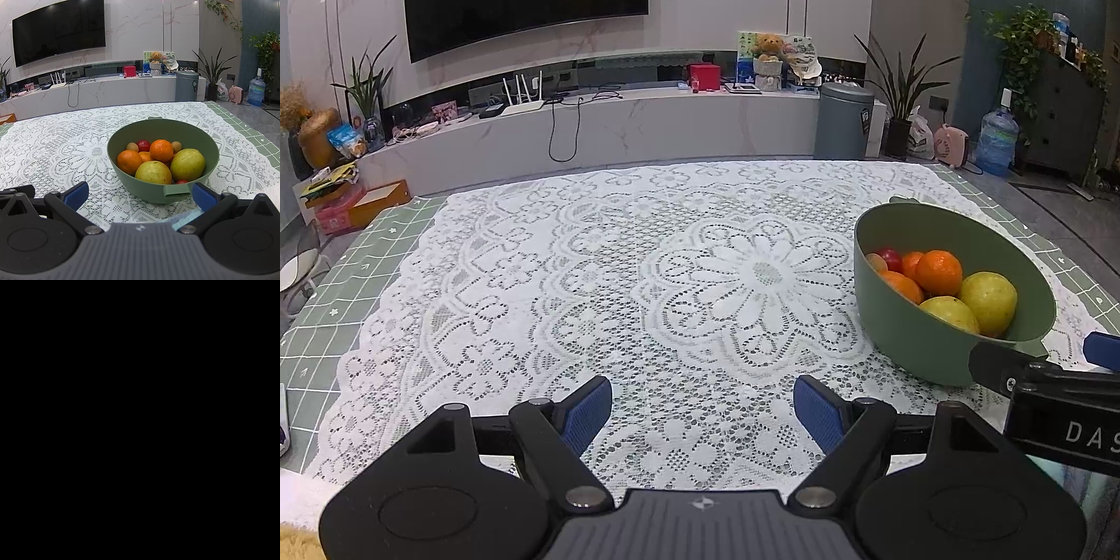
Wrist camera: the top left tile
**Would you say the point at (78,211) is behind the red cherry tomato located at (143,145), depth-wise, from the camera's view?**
No.

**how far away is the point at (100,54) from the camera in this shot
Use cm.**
173.0 cm.

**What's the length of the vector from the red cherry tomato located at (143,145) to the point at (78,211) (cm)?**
18.9 cm.

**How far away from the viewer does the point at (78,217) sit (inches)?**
2.5 in.

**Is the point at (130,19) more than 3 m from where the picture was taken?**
No.

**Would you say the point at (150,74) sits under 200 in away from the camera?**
Yes.

